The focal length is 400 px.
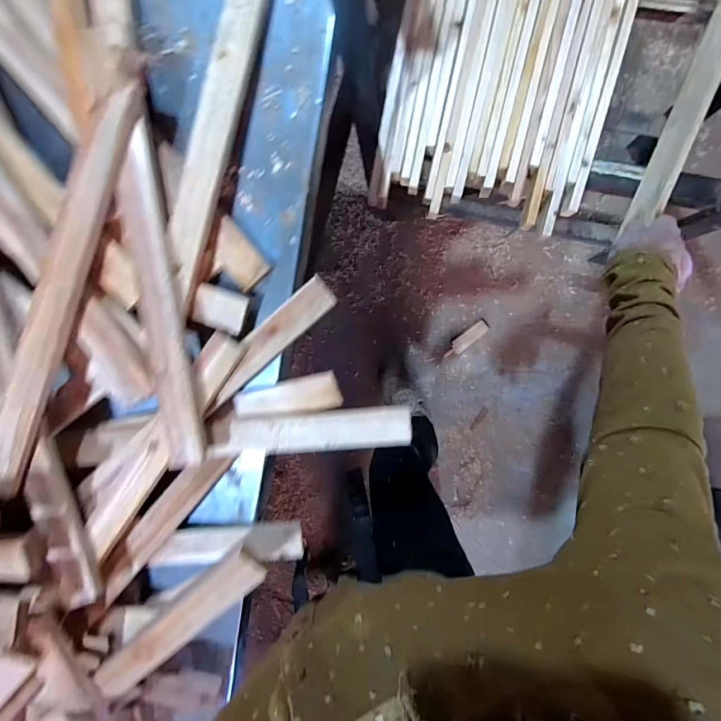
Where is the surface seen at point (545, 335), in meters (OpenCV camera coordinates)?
(0.538, -0.074, 1.150)

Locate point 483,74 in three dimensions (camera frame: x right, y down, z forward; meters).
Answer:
(0.190, -0.445, 0.614)

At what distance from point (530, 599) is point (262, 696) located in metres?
0.19

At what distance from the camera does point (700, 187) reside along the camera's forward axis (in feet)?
2.13

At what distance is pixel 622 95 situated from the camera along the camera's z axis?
3.504 ft

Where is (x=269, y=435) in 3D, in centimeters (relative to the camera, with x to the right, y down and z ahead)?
(-11.0, 9.0, 47.7)

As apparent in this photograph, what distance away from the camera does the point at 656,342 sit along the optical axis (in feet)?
1.25

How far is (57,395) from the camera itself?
0.50 m

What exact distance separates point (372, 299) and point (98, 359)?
810 millimetres

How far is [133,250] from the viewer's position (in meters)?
0.45

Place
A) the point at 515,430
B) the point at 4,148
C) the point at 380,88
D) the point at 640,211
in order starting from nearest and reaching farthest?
the point at 4,148
the point at 640,211
the point at 380,88
the point at 515,430

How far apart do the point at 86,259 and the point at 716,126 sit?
1.45m

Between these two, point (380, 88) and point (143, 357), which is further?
point (380, 88)

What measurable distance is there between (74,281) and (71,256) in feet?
0.09

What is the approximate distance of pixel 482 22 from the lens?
0.60 metres

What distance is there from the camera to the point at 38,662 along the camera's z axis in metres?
0.46

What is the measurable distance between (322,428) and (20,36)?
0.57 m

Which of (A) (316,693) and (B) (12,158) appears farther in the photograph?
(B) (12,158)

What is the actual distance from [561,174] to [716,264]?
784 mm

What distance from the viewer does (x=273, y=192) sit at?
472 millimetres

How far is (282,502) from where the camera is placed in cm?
128.6

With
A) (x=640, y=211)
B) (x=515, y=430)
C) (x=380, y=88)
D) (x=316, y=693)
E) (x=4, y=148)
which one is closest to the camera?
(x=316, y=693)

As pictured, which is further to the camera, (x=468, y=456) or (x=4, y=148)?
(x=468, y=456)
